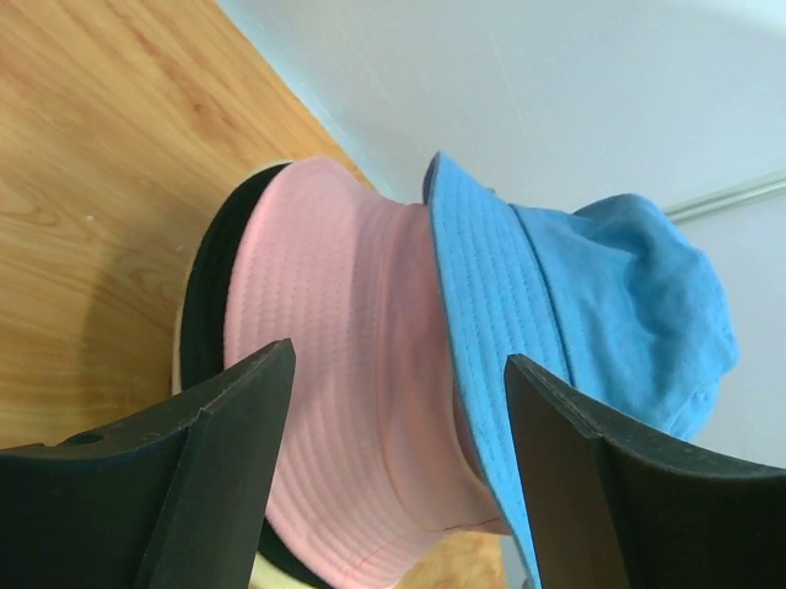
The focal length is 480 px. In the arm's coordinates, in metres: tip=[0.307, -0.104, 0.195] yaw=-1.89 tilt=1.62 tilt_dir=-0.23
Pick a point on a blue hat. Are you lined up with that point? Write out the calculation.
Blue hat: pixel (598, 291)
Where the gripper would land if it went straight down: (28, 477)
Gap right in the picture ≈ 0.056 m
Gap up in the picture ≈ 0.053 m
Picture right, in the arm's axes = (cos(yaw), sin(yaw)) = (cos(-1.89), sin(-1.89)) = (-0.314, -0.949)
Picture up, in the arm's axes = (-sin(yaw), cos(yaw)) = (0.949, -0.314)
Move = gap right * picture right + gap up * picture up = 0.056 * (-0.314, -0.949) + 0.053 * (0.949, -0.314) = (0.033, -0.070) m
New position = tip + move = (0.307, -0.104) + (0.033, -0.070) = (0.340, -0.174) m
Distance to move = sqrt(0.033^2 + (-0.070)^2) = 0.077 m
Lined up (within 0.02 m)? 0.077 >= 0.02, so no
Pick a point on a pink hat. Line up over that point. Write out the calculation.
Pink hat: pixel (334, 273)
Where the gripper would land if it went straight down: (28, 477)
Gap right in the picture ≈ 0.006 m
Gap up in the picture ≈ 0.066 m
Picture right, in the arm's axes = (cos(yaw), sin(yaw)) = (cos(-1.89), sin(-1.89)) = (-0.314, -0.949)
Picture up, in the arm's axes = (-sin(yaw), cos(yaw)) = (0.949, -0.314)
Move = gap right * picture right + gap up * picture up = 0.006 * (-0.314, -0.949) + 0.066 * (0.949, -0.314) = (0.061, -0.026) m
New position = tip + move = (0.307, -0.104) + (0.061, -0.026) = (0.368, -0.130) m
Distance to move = sqrt(0.061^2 + (-0.026)^2) = 0.066 m
Lined up already (within 0.02 m)? 0.066 >= 0.02, so no
